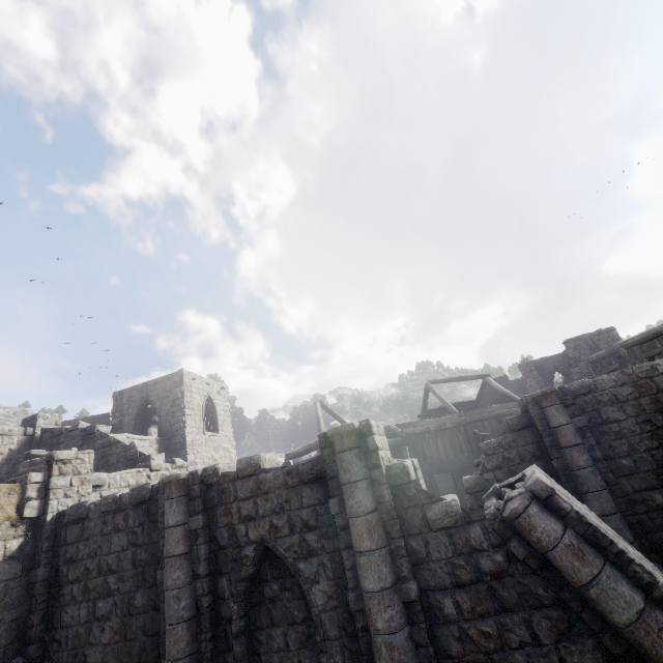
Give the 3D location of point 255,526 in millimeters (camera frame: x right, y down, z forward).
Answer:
(-1775, 4551, 7727)

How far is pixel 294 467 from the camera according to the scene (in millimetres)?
7855

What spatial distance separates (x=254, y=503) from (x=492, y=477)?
24.8ft

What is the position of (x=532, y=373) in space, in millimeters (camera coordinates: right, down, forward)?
(18871, 3929, 31047)

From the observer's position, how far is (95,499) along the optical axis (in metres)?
9.76

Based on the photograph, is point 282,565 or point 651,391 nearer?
point 282,565

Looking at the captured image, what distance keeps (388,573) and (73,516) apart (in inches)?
360

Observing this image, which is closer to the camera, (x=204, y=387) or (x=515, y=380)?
(x=204, y=387)

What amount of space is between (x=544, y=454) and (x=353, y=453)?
7188mm

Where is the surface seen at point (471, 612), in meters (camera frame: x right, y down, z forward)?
(2.52, 5.04, 5.94)

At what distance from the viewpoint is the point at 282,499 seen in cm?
771

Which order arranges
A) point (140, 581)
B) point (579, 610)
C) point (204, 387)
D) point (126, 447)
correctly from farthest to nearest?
point (204, 387), point (126, 447), point (140, 581), point (579, 610)

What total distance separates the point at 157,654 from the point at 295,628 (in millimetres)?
3422

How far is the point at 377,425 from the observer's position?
791 cm

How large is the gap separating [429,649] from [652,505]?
8.02 meters

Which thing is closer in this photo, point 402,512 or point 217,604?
point 402,512

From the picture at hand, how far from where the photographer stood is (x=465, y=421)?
2161 centimetres

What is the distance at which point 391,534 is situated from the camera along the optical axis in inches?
257

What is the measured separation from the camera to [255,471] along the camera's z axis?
26.6ft

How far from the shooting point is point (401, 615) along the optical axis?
233 inches

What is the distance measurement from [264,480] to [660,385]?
11834mm

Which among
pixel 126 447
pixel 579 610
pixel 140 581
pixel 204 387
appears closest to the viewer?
pixel 579 610

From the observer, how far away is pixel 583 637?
5387 millimetres
